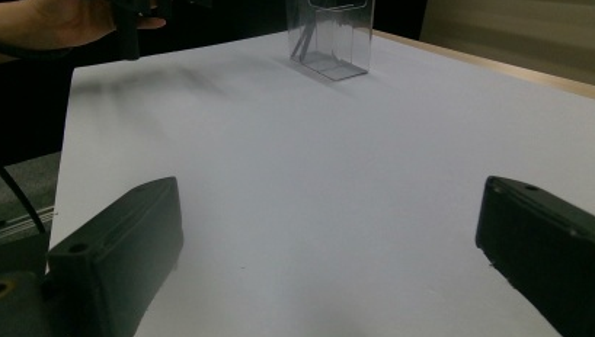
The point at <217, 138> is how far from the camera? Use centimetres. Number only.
30.8
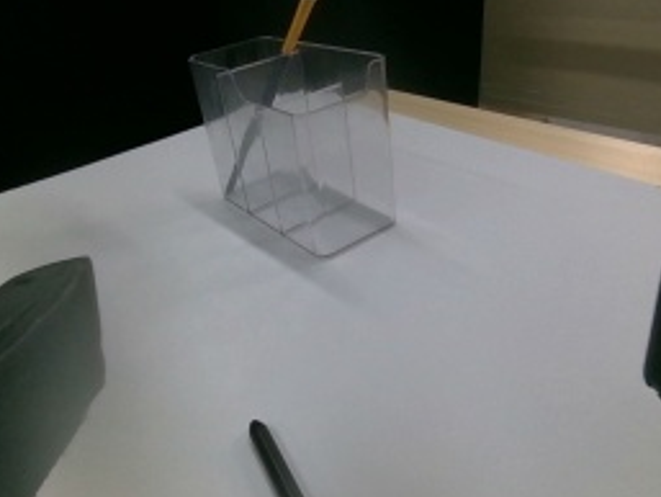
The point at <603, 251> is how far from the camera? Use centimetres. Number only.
28.6
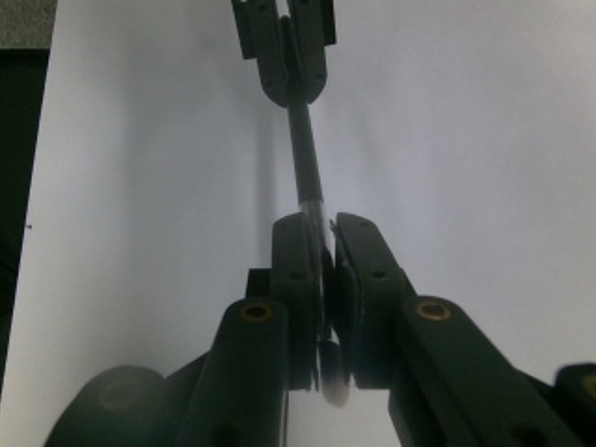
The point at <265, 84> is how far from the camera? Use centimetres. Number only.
14.4
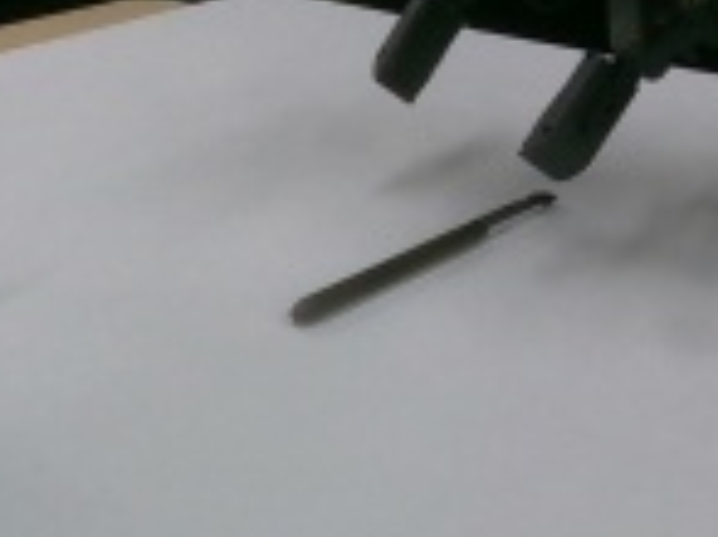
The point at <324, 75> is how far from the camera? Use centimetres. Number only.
56.5
